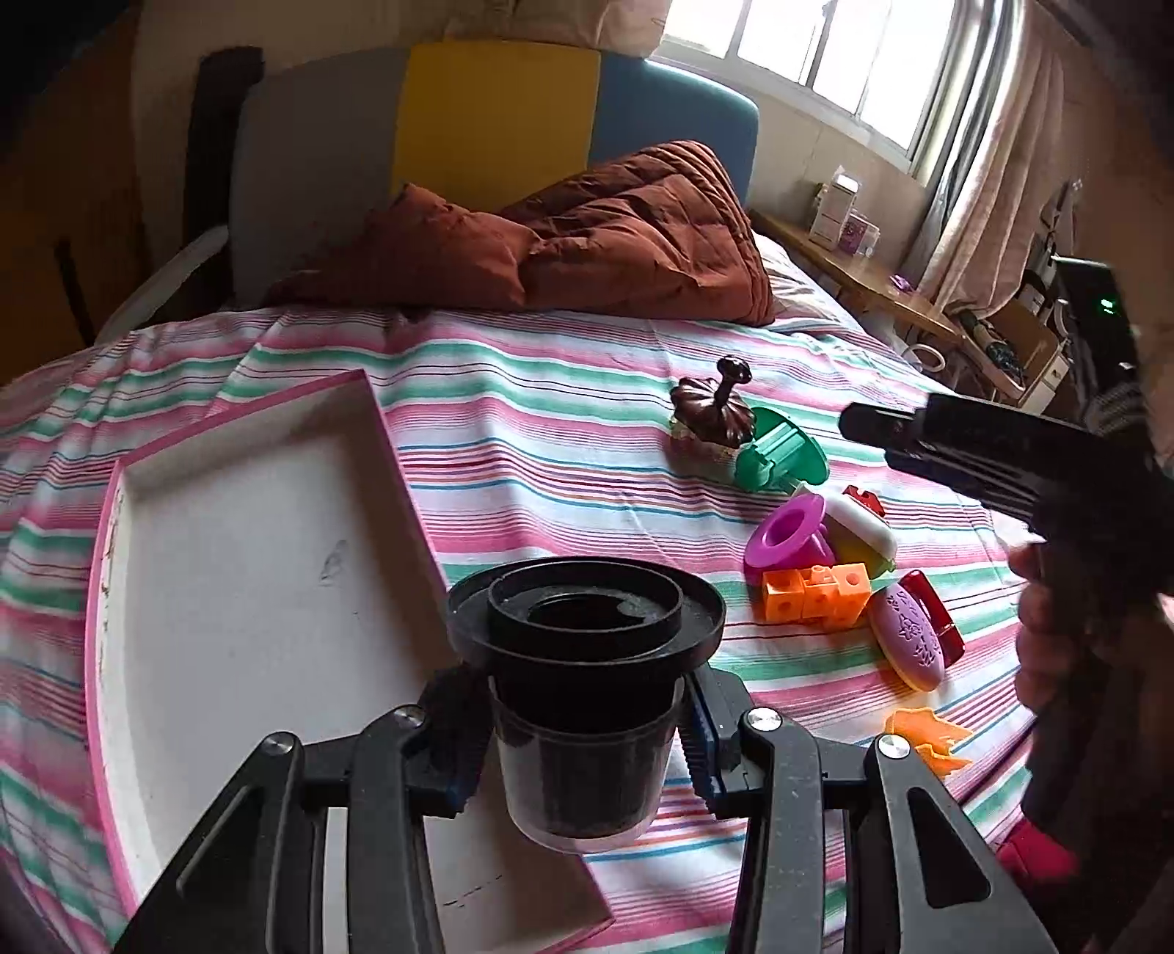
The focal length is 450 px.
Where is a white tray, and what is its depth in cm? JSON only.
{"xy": [266, 588], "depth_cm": 17.4}
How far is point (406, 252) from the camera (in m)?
0.297
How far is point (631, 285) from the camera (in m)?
0.369
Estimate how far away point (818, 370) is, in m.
0.428
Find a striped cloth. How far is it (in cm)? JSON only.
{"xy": [527, 428], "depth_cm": 27.3}
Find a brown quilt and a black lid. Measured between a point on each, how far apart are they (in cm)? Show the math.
Brown quilt: pixel (646, 233), depth ≈ 38.8 cm
Black lid: pixel (601, 637), depth ≈ 7.7 cm
Difference across the image ≈ 30.9 cm
Depth difference = 38.8 - 7.7 = 31.1 cm
Distance = √(difference across the image² + depth difference²) = √(30.9² + 31.1²) = 43.8 cm
